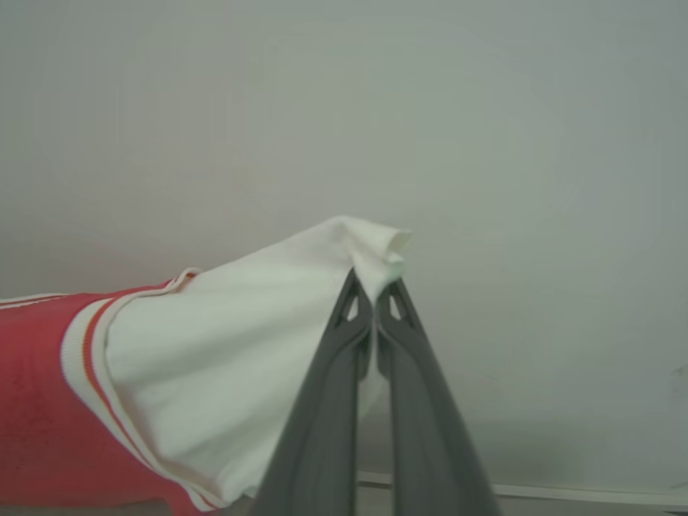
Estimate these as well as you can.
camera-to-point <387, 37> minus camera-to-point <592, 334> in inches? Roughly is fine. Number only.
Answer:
-4
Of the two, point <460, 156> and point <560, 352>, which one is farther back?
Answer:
point <560, 352>
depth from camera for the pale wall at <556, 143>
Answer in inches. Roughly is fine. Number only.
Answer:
9
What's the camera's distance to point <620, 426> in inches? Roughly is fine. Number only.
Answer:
15
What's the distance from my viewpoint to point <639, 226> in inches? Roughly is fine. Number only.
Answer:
10
